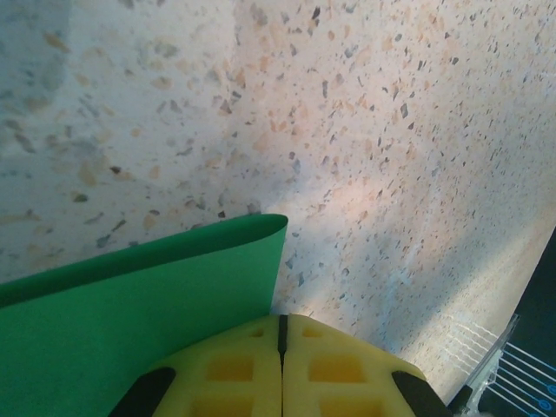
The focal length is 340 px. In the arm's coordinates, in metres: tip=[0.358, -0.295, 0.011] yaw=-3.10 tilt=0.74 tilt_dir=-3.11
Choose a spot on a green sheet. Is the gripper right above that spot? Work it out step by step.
Green sheet: pixel (88, 325)
Going straight down, the gripper lands at: (277, 327)
Gap right in the image ≈ -0.043 m
Gap up in the image ≈ 0.032 m
Image right, in the arm's axes = (cos(yaw), sin(yaw)) = (cos(-3.10), sin(-3.10)) = (-0.999, -0.042)
Image up, in the arm's axes = (-sin(yaw), cos(yaw)) = (0.042, -0.999)
Move = gap right × image right + gap up × image up = -0.043 × (-0.999, -0.042) + 0.032 × (0.042, -0.999) = (0.044, -0.030) m
Target = tip + move = (0.358, -0.295) + (0.044, -0.030) = (0.402, -0.325) m
Length of the move = √(0.044² + (-0.030)²) = 0.053 m
Lined up (within 0.02 m)? 0.053 ≥ 0.02, so no
